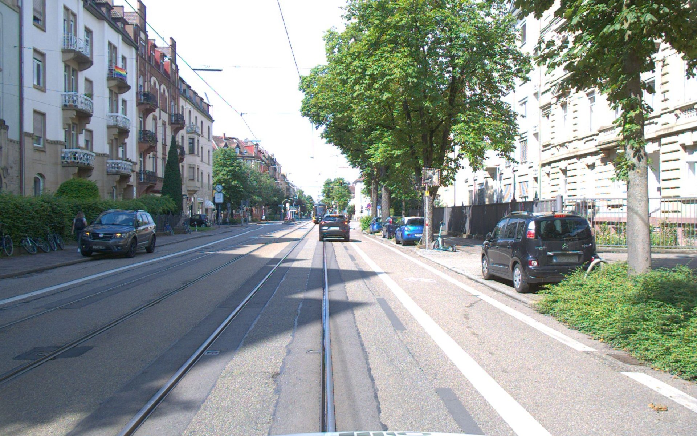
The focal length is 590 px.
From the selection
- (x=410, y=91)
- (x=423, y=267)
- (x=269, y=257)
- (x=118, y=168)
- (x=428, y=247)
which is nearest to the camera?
(x=423, y=267)

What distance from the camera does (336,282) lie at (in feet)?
44.0

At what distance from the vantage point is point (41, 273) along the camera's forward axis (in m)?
17.1

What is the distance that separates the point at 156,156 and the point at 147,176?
12.7 ft

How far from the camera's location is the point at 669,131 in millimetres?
24736

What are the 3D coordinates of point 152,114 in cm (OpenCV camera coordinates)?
(-2008, -941, 5827)

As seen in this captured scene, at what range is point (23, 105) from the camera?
109 feet

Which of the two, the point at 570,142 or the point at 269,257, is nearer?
the point at 269,257

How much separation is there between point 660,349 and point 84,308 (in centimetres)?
861

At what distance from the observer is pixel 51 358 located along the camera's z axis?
650cm

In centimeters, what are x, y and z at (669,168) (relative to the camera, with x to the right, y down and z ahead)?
(1347, -186, 2507)

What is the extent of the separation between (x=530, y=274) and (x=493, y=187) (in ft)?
139

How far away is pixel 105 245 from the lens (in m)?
21.1

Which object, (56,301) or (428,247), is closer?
(56,301)

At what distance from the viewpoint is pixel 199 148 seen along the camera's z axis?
75440 millimetres

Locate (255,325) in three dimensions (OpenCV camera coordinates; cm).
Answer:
(-140, 150, 833)

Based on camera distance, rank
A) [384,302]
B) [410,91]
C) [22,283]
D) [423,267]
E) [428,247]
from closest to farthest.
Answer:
[384,302]
[22,283]
[423,267]
[410,91]
[428,247]

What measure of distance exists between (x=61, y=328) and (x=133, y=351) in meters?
2.22

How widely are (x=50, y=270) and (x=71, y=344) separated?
1234 cm

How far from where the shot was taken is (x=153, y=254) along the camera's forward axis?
24.4m

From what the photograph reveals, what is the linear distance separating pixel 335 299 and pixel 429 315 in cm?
223

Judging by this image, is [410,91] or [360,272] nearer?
[360,272]

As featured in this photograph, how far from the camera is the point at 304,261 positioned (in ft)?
63.3
